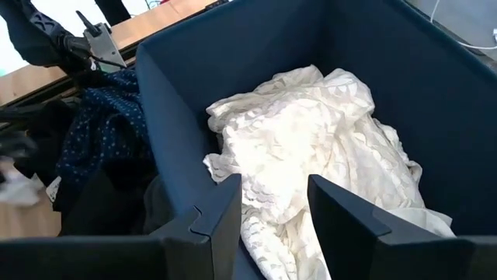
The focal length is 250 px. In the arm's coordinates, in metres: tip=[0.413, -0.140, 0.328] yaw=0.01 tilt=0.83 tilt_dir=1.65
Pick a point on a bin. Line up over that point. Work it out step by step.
Bin: at (207, 58)
Spot straight below the gripper: (271, 234)
Gap right in the image ≈ -0.076 m
Gap up in the image ≈ 0.205 m
Image right, in the arm's axes = (cos(yaw), sin(yaw)) = (cos(0.01), sin(0.01)) = (1.000, 0.010)
Image up, in the arm's axes = (-sin(yaw), cos(yaw)) = (-0.010, 1.000)
Move = gap right × image right + gap up × image up = -0.076 × (1.000, 0.010) + 0.205 × (-0.010, 1.000) = (-0.078, 0.204) m
Target = tip + move = (0.413, -0.140) + (-0.078, 0.204) = (0.335, 0.064) m
Length of the move = √((-0.078)² + 0.204²) = 0.218 m
Already lined up (within 0.02 m)? 0.218 ≥ 0.02, so no
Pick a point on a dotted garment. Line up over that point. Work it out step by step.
Dotted garment: at (107, 135)
Spot straight below the gripper: (271, 234)
Gap right in the image ≈ -0.258 m
Gap up in the image ≈ 0.156 m
Image right, in the arm's axes = (cos(yaw), sin(yaw)) = (cos(0.01), sin(0.01)) = (1.000, 0.010)
Image up, in the arm's axes = (-sin(yaw), cos(yaw)) = (-0.010, 1.000)
Move = gap right × image right + gap up × image up = -0.258 × (1.000, 0.010) + 0.156 × (-0.010, 1.000) = (-0.260, 0.153) m
Target = tip + move = (0.413, -0.140) + (-0.260, 0.153) = (0.153, 0.013) m
Length of the move = √((-0.260)² + 0.153²) = 0.302 m
Already lined up (within 0.02 m)? 0.302 ≥ 0.02, so no
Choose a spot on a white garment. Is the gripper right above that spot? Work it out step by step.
White garment: at (300, 131)
Spot straight below the gripper: (271, 234)
Gap right in the image ≈ 0.040 m
Gap up in the image ≈ 0.124 m
Image right, in the arm's axes = (cos(yaw), sin(yaw)) = (cos(0.01), sin(0.01)) = (1.000, 0.010)
Image up, in the arm's axes = (-sin(yaw), cos(yaw)) = (-0.010, 1.000)
Move = gap right × image right + gap up × image up = 0.040 × (1.000, 0.010) + 0.124 × (-0.010, 1.000) = (0.039, 0.124) m
Target = tip + move = (0.413, -0.140) + (0.039, 0.124) = (0.452, -0.016) m
Length of the move = √(0.039² + 0.124²) = 0.130 m
Lined up (within 0.02 m)? 0.130 ≥ 0.02, so no
